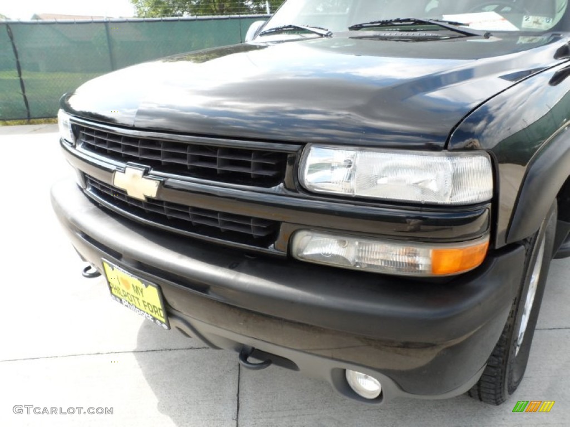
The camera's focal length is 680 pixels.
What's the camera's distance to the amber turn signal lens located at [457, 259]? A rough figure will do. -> About 149 cm
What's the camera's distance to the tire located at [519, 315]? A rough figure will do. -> About 178 cm
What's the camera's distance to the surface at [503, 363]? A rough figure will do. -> About 182 cm
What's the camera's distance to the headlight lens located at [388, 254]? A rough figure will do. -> About 151 cm
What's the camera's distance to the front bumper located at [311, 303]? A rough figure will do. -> About 152 cm
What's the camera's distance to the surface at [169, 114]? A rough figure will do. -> About 172 cm
